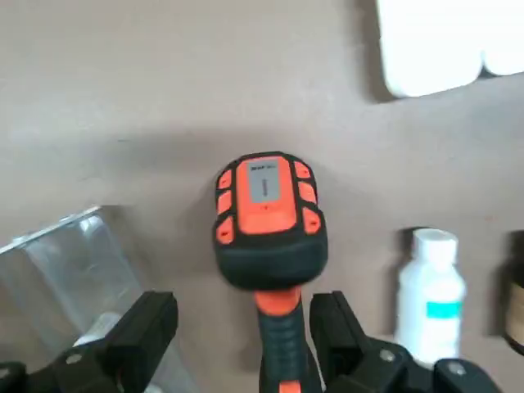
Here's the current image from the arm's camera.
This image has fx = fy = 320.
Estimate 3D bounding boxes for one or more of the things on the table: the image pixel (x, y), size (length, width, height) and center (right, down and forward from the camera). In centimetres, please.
1. white plastic bottle: [431, 294], [9.9, 4.0, 4.4], [12.8, 7.5, 24.5] cm

